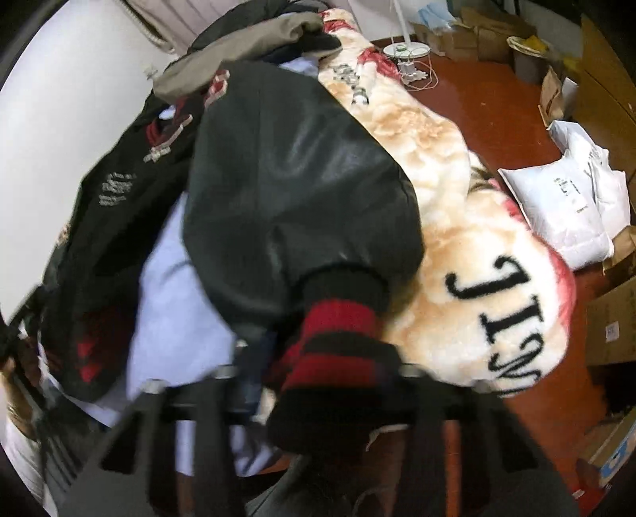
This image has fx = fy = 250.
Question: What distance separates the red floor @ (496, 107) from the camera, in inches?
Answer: 27.8 inches.

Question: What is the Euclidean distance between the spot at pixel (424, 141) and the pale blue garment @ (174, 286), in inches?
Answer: 10.6 inches.

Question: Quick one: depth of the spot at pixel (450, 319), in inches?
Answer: 5.2 inches.

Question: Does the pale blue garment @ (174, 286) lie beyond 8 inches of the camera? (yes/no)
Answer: No.

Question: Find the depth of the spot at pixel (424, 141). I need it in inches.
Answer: 8.6 inches.

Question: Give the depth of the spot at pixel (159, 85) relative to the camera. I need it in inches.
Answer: 17.9 inches.

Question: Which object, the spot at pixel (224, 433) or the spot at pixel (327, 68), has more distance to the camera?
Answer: The spot at pixel (327, 68).

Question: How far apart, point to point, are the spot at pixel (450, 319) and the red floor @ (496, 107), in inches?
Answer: 47.3 inches.

